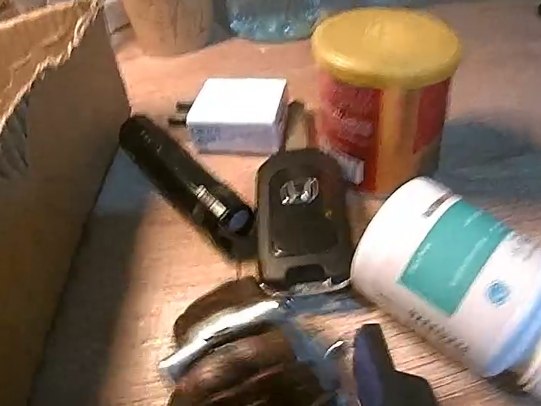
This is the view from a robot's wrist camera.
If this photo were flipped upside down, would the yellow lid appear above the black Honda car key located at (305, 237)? no
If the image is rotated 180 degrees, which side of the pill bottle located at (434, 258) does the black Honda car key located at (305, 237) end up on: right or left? right
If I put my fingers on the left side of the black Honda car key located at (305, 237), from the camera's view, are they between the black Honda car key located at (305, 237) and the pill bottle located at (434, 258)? no
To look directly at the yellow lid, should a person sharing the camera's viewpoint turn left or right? right
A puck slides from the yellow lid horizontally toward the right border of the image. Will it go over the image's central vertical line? no
